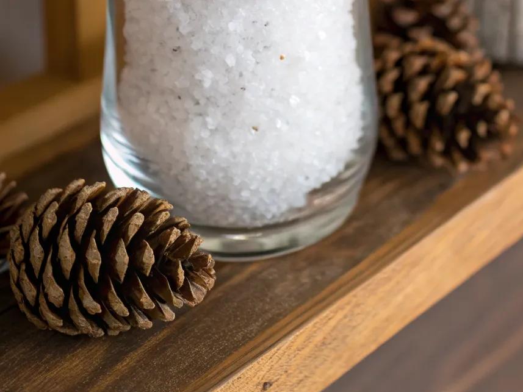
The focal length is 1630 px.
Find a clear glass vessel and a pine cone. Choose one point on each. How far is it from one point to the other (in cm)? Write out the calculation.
Clear glass vessel: at (222, 42), depth ~ 58.1 cm
Pine cone: at (104, 261), depth ~ 57.1 cm
Offset across the image ~ 8.7 cm
Depth offset = 58.1 - 57.1 = 1.0 cm
Straight-line distance = sqrt(offset across the image**2 + depth offset**2) = sqrt(8.7**2 + 1.0**2) = 8.8 cm
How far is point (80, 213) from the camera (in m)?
0.570
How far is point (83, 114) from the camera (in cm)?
72.1
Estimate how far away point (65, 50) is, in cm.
73.0
